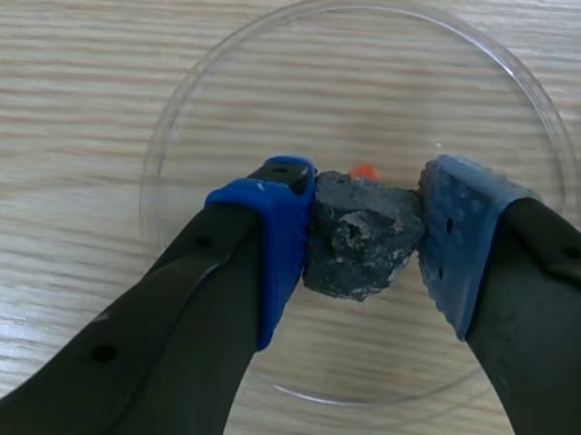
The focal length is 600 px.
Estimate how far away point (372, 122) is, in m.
0.137
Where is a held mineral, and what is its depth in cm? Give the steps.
Location: (357, 241)
Edges: (353, 297), (374, 180)
Span in the image = sqrt((374 - 353)^2 + (297 - 180)^2) = 119 px
True span: about 2.7 cm
Depth = focal length * true span / span in the image = 600 * 2.7 / 119 = 13.6 cm
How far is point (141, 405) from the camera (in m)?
0.070
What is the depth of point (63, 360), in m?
0.075
